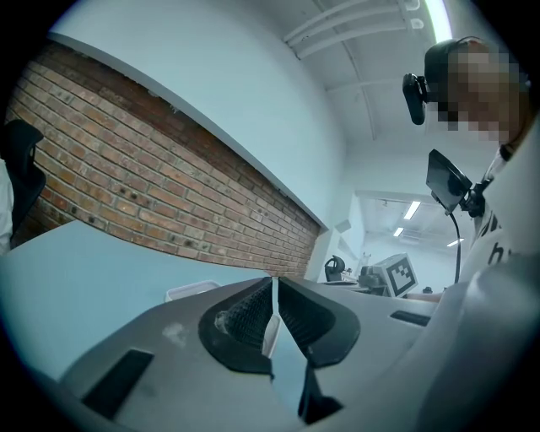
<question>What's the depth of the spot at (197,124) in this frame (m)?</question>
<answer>0.546 m</answer>
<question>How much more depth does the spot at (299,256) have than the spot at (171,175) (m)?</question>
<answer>0.949 m</answer>
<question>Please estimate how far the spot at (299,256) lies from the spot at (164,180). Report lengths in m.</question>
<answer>1.448 m</answer>
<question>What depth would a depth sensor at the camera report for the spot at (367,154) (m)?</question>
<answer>1.690 m</answer>
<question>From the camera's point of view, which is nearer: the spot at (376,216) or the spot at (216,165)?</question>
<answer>The spot at (216,165)</answer>
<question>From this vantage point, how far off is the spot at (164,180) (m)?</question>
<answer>0.497 m</answer>
